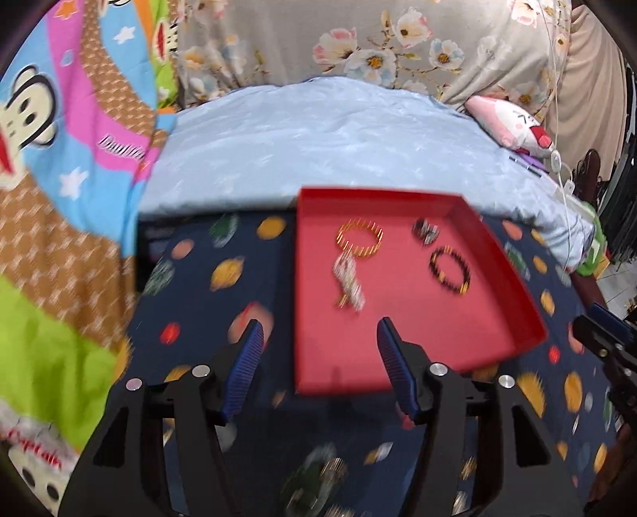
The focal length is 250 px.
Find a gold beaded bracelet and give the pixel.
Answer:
(360, 240)

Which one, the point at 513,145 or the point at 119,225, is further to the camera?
the point at 513,145

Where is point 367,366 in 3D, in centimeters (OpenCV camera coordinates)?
(4.3, 9.5, 19.7)

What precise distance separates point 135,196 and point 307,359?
1.160 feet

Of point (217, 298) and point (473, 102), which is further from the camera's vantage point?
point (473, 102)

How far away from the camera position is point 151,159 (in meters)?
0.37

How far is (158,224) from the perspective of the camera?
1.035 feet

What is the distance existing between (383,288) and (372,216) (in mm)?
120

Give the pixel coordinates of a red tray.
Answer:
(498, 350)

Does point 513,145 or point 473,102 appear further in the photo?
point 473,102

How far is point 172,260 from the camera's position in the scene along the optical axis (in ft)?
0.92

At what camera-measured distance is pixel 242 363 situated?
0.09 meters

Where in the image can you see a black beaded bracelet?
[450, 271]

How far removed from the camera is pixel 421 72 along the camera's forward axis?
2.502ft

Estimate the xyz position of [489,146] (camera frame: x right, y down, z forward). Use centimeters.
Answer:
(58.3, -38.1, 62.2)

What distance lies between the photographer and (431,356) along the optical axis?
0.20 metres

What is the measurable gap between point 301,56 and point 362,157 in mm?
734

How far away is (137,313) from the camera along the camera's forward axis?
0.726 ft

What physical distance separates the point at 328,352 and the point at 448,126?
2.865ft

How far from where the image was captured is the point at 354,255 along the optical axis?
286mm
